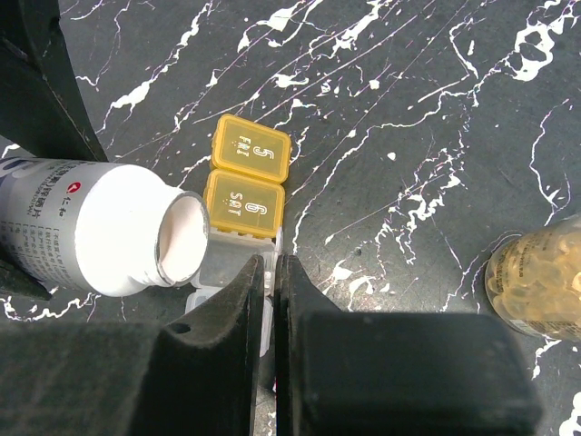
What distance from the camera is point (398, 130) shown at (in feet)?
0.687

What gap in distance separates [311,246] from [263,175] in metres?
0.047

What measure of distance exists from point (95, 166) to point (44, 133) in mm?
32

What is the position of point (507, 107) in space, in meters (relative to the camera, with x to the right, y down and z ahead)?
(0.127, -0.067, 0.207)

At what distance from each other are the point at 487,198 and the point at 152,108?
209 millimetres

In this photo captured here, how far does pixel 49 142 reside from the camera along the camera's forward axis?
14.2 centimetres

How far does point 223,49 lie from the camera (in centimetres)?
23.5

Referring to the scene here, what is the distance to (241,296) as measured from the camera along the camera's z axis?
0.312 ft

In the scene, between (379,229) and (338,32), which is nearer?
(379,229)

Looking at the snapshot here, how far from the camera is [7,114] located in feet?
0.433

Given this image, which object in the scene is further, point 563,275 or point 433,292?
point 433,292

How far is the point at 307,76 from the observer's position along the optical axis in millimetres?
224

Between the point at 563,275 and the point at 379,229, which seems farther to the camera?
the point at 379,229

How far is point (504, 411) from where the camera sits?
0.029 meters

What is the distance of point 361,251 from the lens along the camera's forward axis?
194 millimetres

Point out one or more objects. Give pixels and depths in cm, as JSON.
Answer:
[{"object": "pill box", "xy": [246, 181], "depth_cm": 17.7}, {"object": "amber bottle", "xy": [536, 281], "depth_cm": 13.9}]

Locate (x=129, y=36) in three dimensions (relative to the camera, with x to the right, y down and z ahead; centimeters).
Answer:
(-11.2, -12.8, 24.5)

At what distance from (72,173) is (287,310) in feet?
0.304
